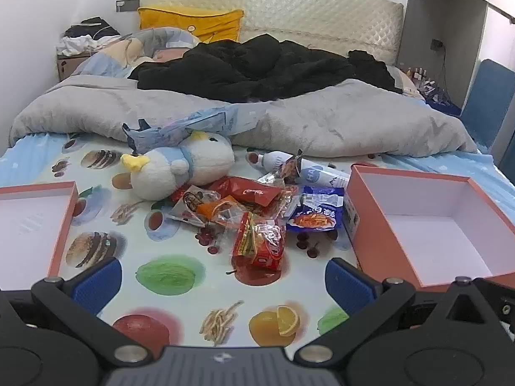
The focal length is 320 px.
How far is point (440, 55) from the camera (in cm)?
179.8
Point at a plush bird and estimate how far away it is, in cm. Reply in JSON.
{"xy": [204, 157], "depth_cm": 61.9}
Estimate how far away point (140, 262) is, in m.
0.491
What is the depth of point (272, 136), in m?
0.789
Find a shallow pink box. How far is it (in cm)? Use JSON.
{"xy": [6, 235], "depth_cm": 49.2}
